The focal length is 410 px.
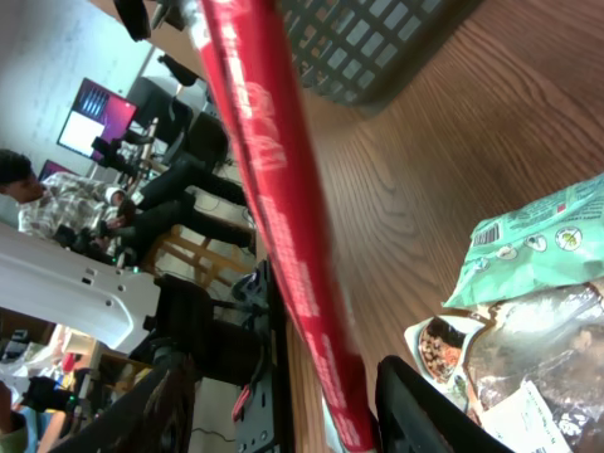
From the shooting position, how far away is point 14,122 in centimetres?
343.4

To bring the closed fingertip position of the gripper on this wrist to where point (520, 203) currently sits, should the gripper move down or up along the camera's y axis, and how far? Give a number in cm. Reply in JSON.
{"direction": "up", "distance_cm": 5.2}

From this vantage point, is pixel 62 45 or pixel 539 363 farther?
pixel 62 45

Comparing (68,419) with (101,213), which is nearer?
(68,419)

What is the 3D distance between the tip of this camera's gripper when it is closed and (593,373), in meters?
0.186

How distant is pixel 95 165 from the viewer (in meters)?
2.275

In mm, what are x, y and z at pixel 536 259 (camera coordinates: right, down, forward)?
(131, 19, 231)

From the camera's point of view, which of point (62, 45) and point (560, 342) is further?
point (62, 45)

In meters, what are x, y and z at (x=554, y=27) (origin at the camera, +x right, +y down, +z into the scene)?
(0.218, -0.173, 0.357)

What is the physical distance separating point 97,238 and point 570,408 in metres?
1.697

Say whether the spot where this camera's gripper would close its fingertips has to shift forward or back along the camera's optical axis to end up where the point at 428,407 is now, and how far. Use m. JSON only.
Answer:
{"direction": "back", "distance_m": 0.027}

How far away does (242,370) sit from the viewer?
0.436m

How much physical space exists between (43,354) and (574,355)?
1.702m

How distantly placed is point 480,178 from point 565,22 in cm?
15.1

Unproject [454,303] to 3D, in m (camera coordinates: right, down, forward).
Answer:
(0.102, 0.052, 0.275)

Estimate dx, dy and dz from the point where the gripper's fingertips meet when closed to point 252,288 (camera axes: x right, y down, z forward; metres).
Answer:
(-0.063, 0.049, 0.449)

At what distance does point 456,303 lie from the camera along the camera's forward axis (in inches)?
10.84

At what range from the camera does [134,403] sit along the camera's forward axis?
6.7cm

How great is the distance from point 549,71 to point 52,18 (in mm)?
4192

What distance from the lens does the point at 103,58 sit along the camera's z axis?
352.9 centimetres

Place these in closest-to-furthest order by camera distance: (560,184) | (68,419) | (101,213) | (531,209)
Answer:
(531,209), (560,184), (68,419), (101,213)

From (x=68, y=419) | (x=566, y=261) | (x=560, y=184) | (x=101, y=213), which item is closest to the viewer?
(x=566, y=261)

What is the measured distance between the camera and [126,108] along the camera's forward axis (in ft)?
8.228

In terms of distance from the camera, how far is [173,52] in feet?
2.526

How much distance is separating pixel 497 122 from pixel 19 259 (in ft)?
1.366

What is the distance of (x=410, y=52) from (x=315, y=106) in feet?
0.831

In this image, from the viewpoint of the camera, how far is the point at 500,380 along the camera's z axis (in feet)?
0.774
